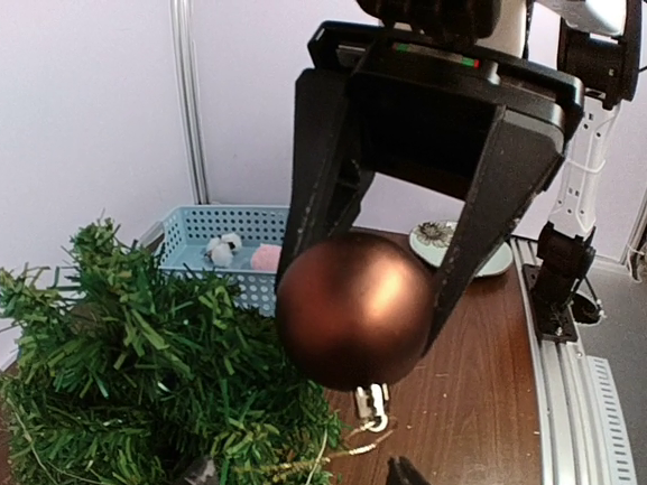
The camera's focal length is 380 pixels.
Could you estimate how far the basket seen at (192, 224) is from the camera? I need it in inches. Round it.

Somewhere near 27 inches.

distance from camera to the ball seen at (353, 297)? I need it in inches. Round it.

Estimated at 4 inches.

